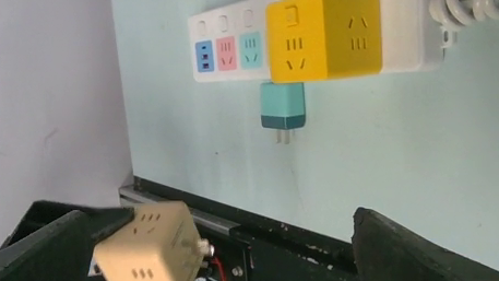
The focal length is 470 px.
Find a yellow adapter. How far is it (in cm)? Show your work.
Pixel: (323, 23)
Edge pixels: (267, 39), (380, 31)
Apparent size = sqrt((380 - 267)**2 + (39 - 31)**2) = 113 px
Actual size ~ 8.1 cm
Depth = focal length * actual size / apparent size = 470 * 8.1 / 113 = 33.7 cm
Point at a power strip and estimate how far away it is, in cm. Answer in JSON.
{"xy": [227, 31], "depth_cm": 49.1}
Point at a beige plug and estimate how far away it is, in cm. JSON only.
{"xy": [150, 255], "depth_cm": 31.7}
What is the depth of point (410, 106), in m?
0.367
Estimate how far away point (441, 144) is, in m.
0.351
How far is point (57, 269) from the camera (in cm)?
11.4
